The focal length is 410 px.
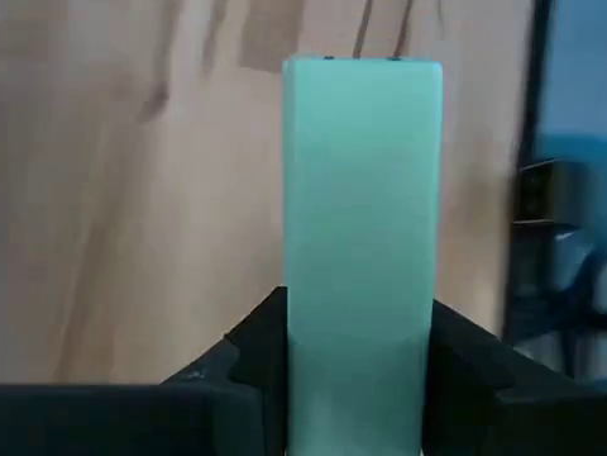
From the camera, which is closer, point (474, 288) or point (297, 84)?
point (297, 84)

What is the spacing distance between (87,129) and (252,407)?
0.294m

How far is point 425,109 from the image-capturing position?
0.070 m

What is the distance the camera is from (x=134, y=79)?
0.970 feet

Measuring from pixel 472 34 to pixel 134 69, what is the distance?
26.2 centimetres

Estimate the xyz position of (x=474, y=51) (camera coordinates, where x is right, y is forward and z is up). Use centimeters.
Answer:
(13.5, 32.6, 14.0)

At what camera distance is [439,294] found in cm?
30.6

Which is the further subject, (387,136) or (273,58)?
(273,58)

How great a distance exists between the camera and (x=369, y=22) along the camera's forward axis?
1.044ft

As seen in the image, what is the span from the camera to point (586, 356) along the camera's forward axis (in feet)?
1.031

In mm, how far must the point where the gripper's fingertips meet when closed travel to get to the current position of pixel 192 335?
203

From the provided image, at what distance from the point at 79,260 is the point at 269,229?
0.135 meters

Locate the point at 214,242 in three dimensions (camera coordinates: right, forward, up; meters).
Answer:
(-0.064, 0.292, -0.010)

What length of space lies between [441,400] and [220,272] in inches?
9.37

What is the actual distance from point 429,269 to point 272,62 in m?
0.272

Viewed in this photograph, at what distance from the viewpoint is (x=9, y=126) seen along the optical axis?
0.283 metres

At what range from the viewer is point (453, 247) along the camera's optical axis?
310 millimetres

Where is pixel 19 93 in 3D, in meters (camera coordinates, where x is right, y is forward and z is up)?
(-0.203, 0.286, 0.096)

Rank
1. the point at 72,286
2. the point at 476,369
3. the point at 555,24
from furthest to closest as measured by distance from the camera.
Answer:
the point at 555,24
the point at 72,286
the point at 476,369

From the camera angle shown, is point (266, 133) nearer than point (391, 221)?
No

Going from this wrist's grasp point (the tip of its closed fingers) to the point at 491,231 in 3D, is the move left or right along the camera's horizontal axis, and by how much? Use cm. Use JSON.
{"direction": "right", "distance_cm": 13.5}

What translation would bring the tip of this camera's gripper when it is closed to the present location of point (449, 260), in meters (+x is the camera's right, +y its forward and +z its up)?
(0.102, 0.199, -0.004)

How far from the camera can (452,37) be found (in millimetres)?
325

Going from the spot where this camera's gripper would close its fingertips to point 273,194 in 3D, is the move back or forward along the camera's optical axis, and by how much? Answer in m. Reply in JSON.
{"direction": "forward", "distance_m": 0.190}

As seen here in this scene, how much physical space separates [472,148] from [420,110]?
27.4 cm

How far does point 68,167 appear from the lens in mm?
285

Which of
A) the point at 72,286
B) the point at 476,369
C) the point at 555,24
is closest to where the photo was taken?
the point at 476,369
